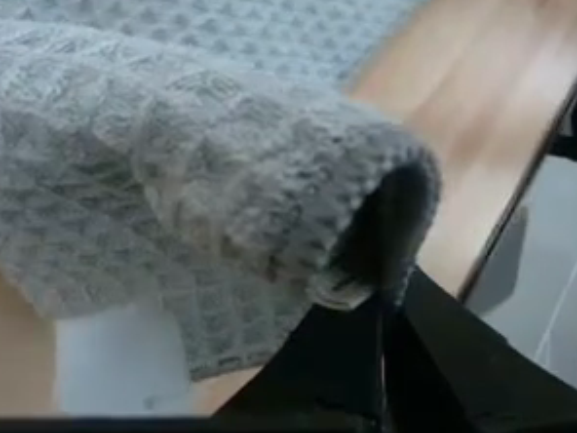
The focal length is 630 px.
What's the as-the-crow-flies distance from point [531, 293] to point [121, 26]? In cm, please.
roughly 351.7 centimetres
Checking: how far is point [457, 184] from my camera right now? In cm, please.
roughly 34.2 centimetres
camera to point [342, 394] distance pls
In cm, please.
roughly 6.4 centimetres
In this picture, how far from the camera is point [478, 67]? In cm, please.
roughly 33.0 centimetres
